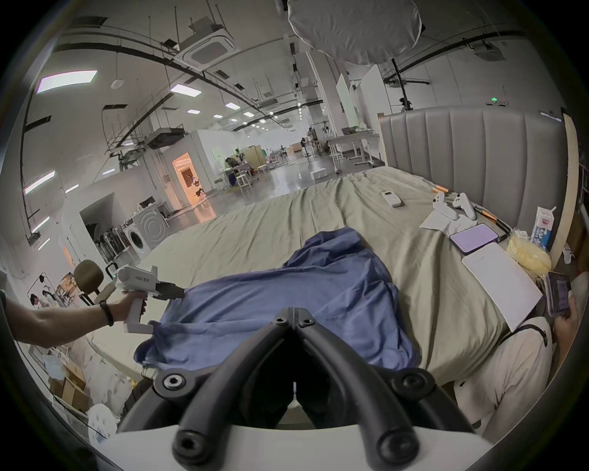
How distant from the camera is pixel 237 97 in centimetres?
523.3

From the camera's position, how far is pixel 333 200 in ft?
2.54

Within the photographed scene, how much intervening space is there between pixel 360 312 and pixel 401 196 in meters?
0.55

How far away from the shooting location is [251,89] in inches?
222.01

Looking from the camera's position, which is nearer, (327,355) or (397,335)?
(327,355)

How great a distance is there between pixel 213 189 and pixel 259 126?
127.31 inches

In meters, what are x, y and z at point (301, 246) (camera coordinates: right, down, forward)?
(0.021, 0.035, 0.540)

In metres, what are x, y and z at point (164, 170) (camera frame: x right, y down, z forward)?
(-5.598, -2.809, 5.813)

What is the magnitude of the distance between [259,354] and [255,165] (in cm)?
701.5

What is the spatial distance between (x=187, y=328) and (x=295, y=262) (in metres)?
0.34

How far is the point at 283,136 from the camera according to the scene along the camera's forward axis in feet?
21.18

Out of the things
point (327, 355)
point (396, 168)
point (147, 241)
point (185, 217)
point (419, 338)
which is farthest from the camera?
point (185, 217)

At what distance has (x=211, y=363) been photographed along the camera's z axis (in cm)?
25.9

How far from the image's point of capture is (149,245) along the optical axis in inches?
83.29

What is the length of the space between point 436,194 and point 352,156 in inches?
177.65

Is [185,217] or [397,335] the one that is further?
[185,217]

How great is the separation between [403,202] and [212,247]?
83.3 cm

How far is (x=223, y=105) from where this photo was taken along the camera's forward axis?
18.557ft

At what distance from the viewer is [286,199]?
102.9 cm

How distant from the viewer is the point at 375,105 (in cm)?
225.6

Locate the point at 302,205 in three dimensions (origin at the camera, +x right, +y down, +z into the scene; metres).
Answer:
(0.039, -0.146, 0.840)

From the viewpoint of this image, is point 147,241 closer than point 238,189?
Yes

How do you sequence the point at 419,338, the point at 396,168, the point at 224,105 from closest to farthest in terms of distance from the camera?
the point at 419,338, the point at 396,168, the point at 224,105
